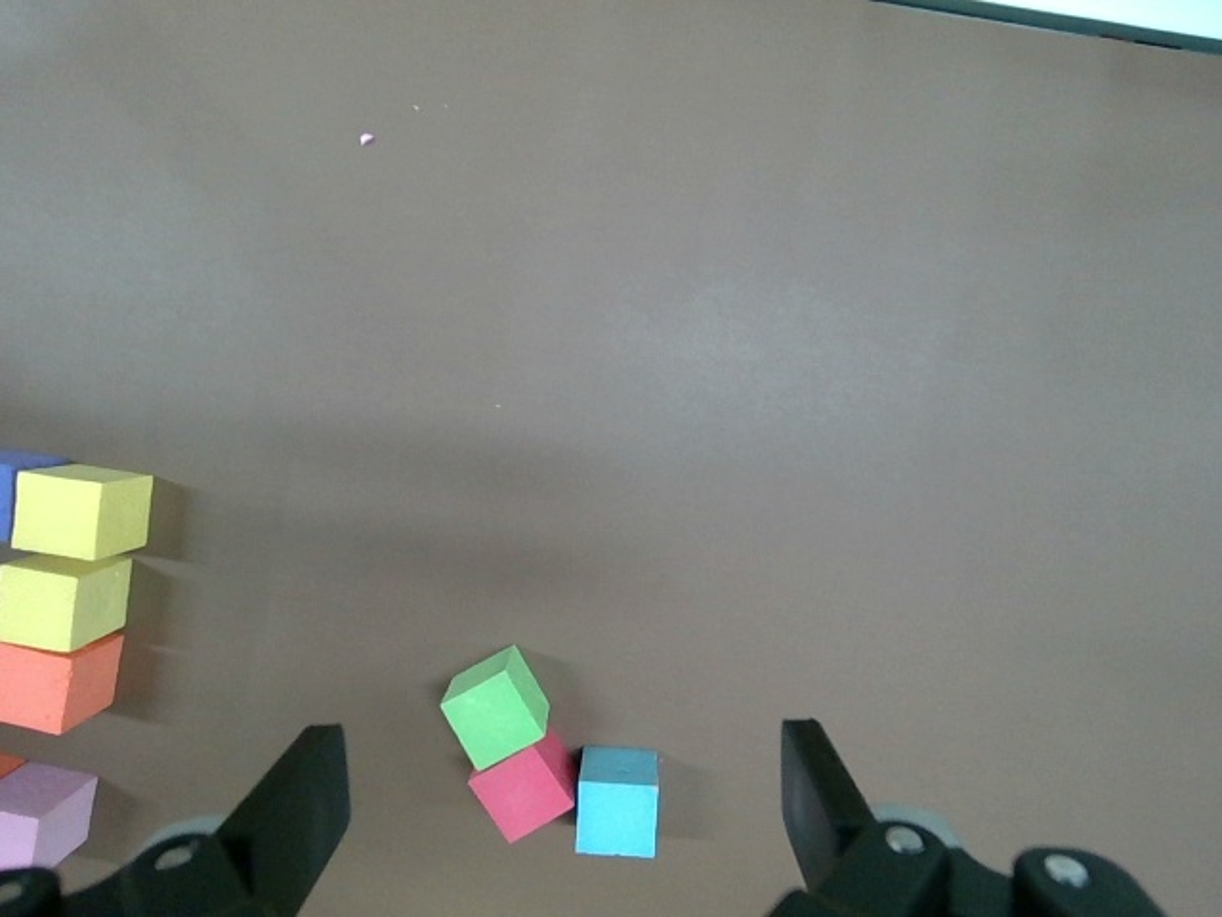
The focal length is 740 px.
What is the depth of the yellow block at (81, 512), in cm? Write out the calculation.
True size ≈ 7.0 cm
Endpoints: (77, 558), (86, 467)
Size in pixels = √((86 − 77)² + (558 − 467)²) = 91 px
Distance from the camera = focal length × true size ÷ size in pixels = 740 × 7.0 ÷ 91 = 56.9 cm
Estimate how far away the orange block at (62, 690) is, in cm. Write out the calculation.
True size ≈ 6.1 cm
Endpoints: (59, 654), (67, 730)
Size in pixels = √((67 − 59)² + (730 − 654)²) = 76 px
Distance from the camera = focal length × true size ÷ size in pixels = 740 × 6.1 ÷ 76 = 59.4 cm
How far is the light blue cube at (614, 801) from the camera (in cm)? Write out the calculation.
True size ≈ 6.2 cm
Endpoints: (577, 800), (657, 803)
Size in pixels = √((657 − 577)² + (803 − 800)²) = 80 px
Distance from the camera = focal length × true size ÷ size in pixels = 740 × 6.2 ÷ 80 = 57.4 cm
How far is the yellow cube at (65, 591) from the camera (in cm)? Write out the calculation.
True size ≈ 7.0 cm
Endpoints: (65, 558), (65, 652)
Size in pixels = 652 − 558 = 94 px
Distance from the camera = focal length × true size ÷ size in pixels = 740 × 7.0 ÷ 94 = 55.1 cm
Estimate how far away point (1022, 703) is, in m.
0.609
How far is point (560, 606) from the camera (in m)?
0.606
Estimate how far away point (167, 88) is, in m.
0.574
